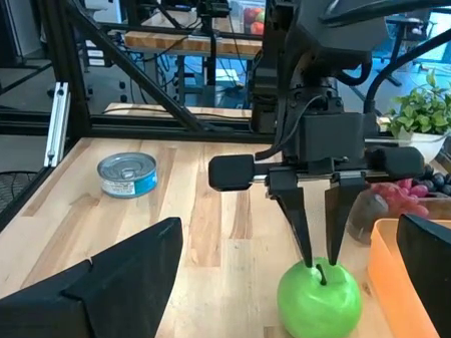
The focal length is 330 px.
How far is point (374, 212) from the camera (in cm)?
44.0
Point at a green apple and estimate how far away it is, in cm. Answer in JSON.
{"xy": [319, 290], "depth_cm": 29.3}
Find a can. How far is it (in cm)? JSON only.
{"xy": [126, 170], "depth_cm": 49.2}
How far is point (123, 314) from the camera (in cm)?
7.0
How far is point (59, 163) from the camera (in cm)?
54.6
